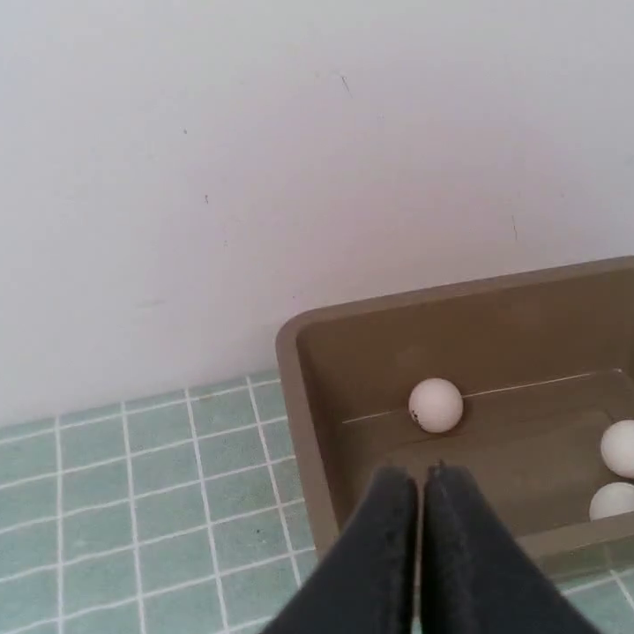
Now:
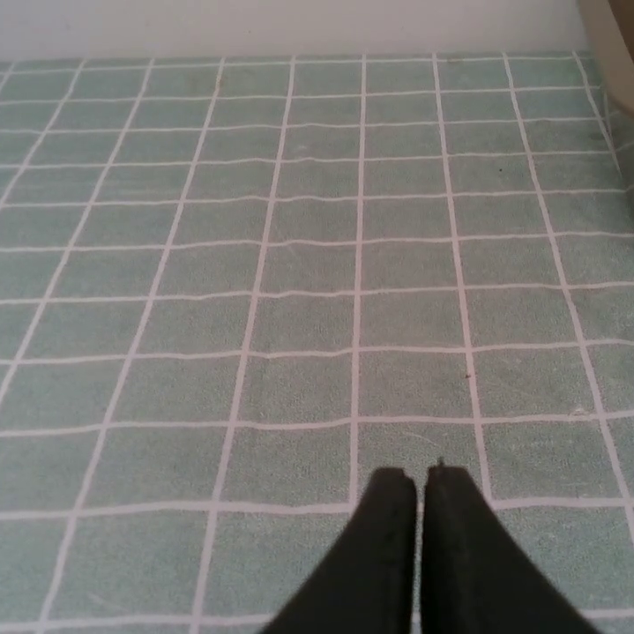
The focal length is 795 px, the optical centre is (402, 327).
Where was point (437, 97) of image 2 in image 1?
[195, 446]
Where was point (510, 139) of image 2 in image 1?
[262, 489]
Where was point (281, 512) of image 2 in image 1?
out of view
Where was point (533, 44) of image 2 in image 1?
[272, 362]
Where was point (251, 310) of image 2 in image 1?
out of view
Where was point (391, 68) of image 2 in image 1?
[151, 413]
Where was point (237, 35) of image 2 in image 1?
[0, 409]
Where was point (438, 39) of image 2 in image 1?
[189, 375]
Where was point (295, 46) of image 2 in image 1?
[58, 405]
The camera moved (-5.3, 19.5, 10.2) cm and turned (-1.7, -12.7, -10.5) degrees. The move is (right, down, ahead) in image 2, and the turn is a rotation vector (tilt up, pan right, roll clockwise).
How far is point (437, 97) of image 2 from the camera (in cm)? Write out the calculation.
Same point in image 1: (195, 446)
Lens distortion: small
Without the rotation = (195, 446) rotated by (1.7, 12.7, 10.5) degrees = (360, 396)
Parallax in y = 396 - 97 = 299 px
Pixels from centre = 396 - 327 = 69 px
Depth = (focal length * move down - pixels from centre * move ahead) / parallax = (795 * 19.5 - 69 * 10.2) / 299 = (15502.5 - 703.8) / 299 = 14798.7 / 299 = 49.5 cm
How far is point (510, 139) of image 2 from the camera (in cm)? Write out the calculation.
Same point in image 1: (262, 489)
Lens distortion: small
Without the rotation = (262, 489) rotated by (1.7, 12.7, 10.5) degrees = (415, 450)
Parallax in y = 450 - 139 = 311 px
Pixels from centre = 450 - 327 = 123 px
Depth = (focal length * move down - pixels from centre * move ahead) / parallax = (795 * 19.5 - 123 * 10.2) / 311 = (15502.5 - 1254.6) / 311 = 14247.9 / 311 = 45.8 cm
